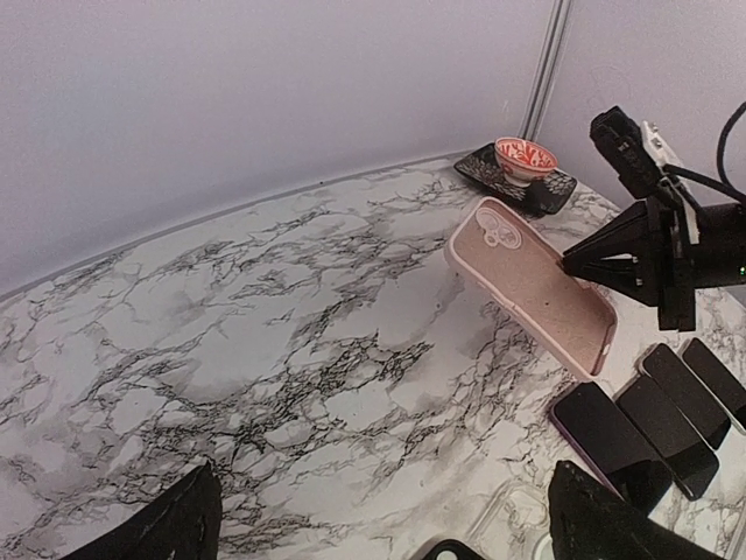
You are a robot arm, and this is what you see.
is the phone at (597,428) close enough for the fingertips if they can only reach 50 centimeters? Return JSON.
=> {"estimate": true}
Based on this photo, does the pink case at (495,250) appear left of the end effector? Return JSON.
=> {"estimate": false}
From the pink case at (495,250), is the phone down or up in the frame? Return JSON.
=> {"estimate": "down"}
